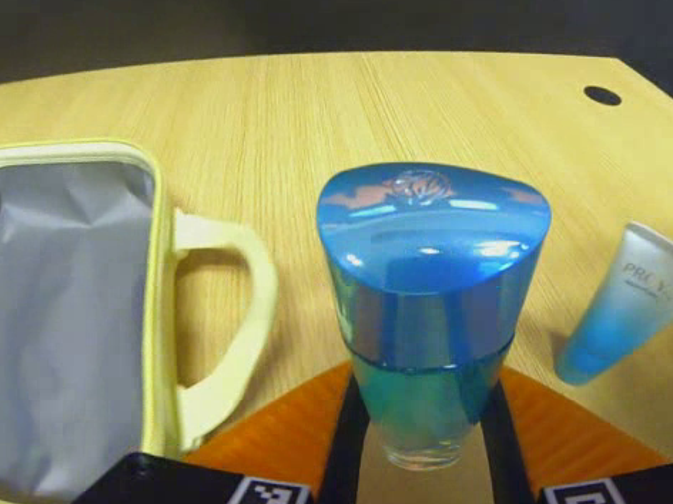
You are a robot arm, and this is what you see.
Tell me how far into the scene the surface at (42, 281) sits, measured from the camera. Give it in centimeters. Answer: 27.5 cm
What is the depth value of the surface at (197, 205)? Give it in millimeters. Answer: 337 mm
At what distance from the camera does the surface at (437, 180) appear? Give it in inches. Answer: 3.3 in
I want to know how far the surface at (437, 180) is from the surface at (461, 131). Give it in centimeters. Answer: 35.1 cm
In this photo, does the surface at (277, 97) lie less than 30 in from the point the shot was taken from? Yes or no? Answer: yes
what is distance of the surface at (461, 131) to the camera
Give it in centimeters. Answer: 40.2 cm
